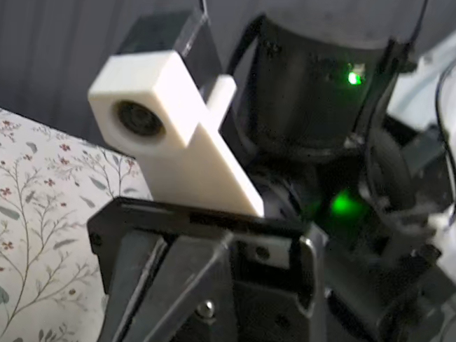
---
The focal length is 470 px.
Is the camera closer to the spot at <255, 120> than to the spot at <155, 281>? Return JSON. {"answer": false}
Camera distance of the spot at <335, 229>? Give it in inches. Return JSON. {"answer_in": 12.3}
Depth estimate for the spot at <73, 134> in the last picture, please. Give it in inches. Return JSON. {"answer_in": 28.3}
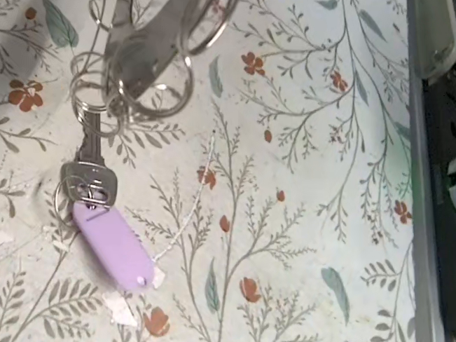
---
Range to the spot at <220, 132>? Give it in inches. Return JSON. {"answer_in": 11.2}
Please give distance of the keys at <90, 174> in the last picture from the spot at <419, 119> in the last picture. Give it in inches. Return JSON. {"answer_in": 11.5}
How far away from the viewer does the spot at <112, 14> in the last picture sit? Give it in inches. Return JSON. {"answer_in": 10.6}
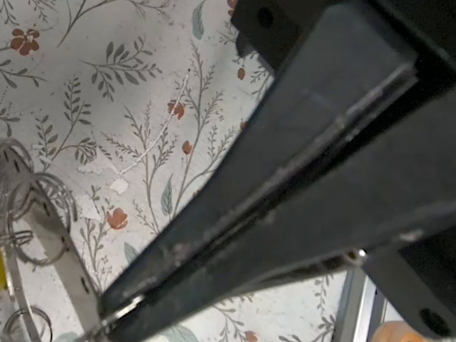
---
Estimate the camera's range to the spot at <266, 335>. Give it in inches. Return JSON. {"answer_in": 12.0}
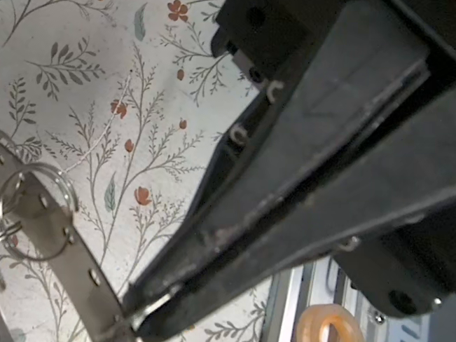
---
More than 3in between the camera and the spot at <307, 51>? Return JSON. {"answer": true}
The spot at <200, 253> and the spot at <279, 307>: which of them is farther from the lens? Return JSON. {"answer": "spot at <279, 307>"}
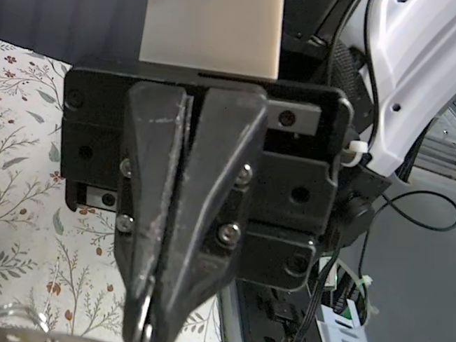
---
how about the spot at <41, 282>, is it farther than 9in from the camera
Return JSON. {"answer": true}
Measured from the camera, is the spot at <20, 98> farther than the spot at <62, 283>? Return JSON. {"answer": true}
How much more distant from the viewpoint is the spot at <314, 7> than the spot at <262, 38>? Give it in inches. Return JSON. {"answer_in": 2.7}
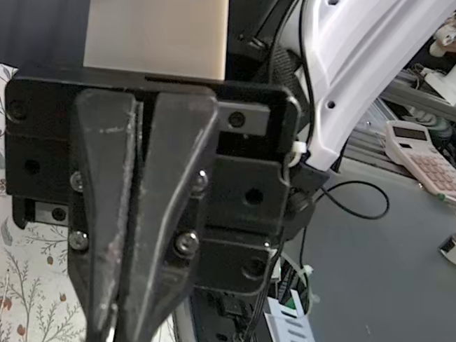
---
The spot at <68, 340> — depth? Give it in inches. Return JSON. {"answer_in": 13.8}
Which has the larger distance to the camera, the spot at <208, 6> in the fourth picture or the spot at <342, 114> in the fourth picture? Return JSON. {"answer": "spot at <208, 6> in the fourth picture"}
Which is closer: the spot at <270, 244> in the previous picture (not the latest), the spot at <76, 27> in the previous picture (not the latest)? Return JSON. {"answer": "spot at <270, 244> in the previous picture (not the latest)"}
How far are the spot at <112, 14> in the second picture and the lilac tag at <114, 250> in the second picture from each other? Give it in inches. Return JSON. {"answer_in": 5.4}
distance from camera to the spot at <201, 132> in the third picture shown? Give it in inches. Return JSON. {"answer_in": 12.5}
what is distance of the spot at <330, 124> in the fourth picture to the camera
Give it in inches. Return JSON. {"answer_in": 4.2}
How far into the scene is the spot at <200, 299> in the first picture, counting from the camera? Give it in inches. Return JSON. {"answer_in": 7.3}
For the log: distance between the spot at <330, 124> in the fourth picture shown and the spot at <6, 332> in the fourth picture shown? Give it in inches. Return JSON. {"answer_in": 7.7}
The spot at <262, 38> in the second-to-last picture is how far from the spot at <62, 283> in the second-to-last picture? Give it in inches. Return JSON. {"answer_in": 10.9}
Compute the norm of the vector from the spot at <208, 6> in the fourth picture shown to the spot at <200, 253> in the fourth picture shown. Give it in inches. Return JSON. {"answer_in": 12.5}
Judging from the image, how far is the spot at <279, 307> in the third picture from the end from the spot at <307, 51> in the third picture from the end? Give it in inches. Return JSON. {"answer_in": 10.3}
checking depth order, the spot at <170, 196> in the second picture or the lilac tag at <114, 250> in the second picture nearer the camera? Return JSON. {"answer": "lilac tag at <114, 250> in the second picture"}
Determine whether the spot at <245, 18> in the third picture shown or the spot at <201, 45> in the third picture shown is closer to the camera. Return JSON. {"answer": "spot at <245, 18> in the third picture shown"}
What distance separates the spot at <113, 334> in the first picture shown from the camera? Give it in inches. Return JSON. {"answer_in": 6.8}
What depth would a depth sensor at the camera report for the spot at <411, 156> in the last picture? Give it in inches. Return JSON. {"answer_in": 36.3}
